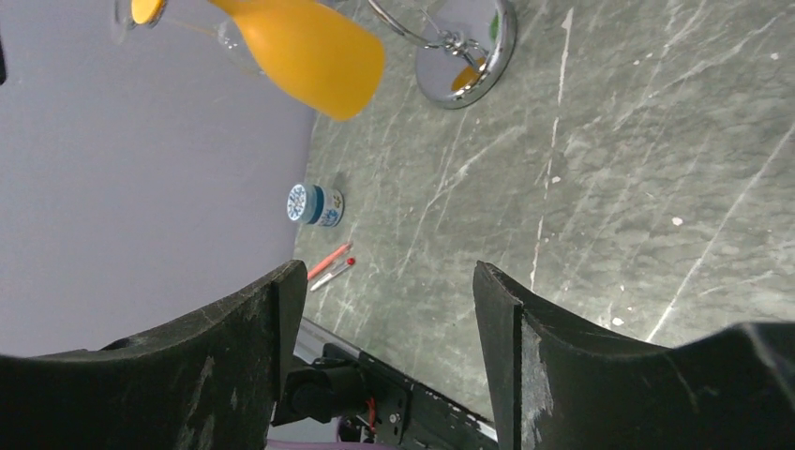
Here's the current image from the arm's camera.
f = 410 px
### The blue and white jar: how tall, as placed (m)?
0.07 m

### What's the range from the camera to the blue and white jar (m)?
0.63 m

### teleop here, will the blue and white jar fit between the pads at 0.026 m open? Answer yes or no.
no

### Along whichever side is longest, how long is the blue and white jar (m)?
0.09 m

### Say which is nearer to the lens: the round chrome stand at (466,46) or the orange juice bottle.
the orange juice bottle

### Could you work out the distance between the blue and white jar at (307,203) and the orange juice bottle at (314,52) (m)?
0.34 m

